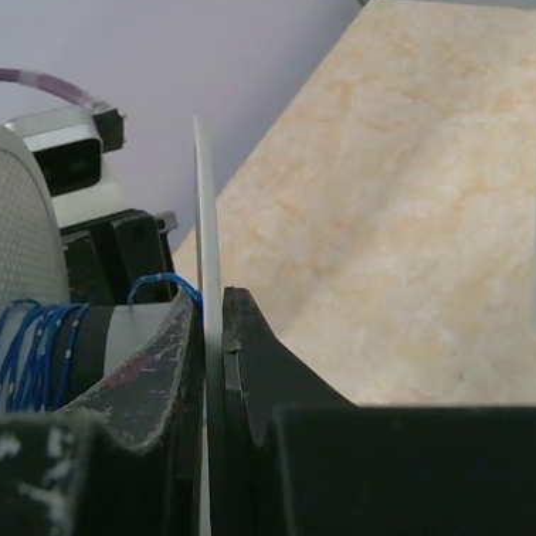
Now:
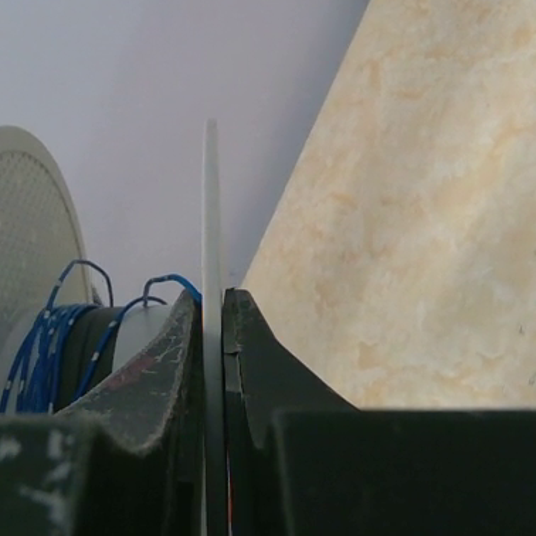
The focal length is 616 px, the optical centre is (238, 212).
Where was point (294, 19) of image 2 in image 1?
[275, 20]
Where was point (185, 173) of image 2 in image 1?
[131, 144]
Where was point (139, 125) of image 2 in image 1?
[98, 84]
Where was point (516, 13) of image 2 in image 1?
[501, 79]
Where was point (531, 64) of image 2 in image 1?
[508, 131]
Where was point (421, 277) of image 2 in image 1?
[365, 304]
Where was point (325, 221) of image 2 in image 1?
[268, 227]
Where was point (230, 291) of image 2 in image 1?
on the gripper
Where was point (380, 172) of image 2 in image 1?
[337, 193]
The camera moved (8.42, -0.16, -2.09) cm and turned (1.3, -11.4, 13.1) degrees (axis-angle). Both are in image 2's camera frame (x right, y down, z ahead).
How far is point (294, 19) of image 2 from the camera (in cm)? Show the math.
Match in image 1: (275, 20)
Lens distortion: small
With the camera's turn undone = (275, 20) rotated by (-1.3, 11.4, -13.1) degrees = (355, 13)
Parallax in x = 355 - 294 = 61 px
Pixels from centre = 355 - 238 = 117 px
Depth = (focal length · move right - pixels from centre · move ahead) / parallax = (616 · 8.42 - 117 · (-2.09)) / 61 = (5186.72 - (-244.53)) / 61 = 5431.25 / 61 = 89.0 cm
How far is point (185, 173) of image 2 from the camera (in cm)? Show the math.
Match in image 1: (131, 144)
Lens distortion: small
With the camera's turn undone = (131, 144) rotated by (-1.3, 11.4, -13.1) degrees = (243, 171)
Parallax in x = 243 - 185 = 58 px
Pixels from centre = 243 - 238 = 5 px
Depth = (focal length · move right - pixels from centre · move ahead) / parallax = (616 · 8.42 - 5 · (-2.09)) / 58 = (5186.72 - (-10.45)) / 58 = 5197.17 / 58 = 89.6 cm
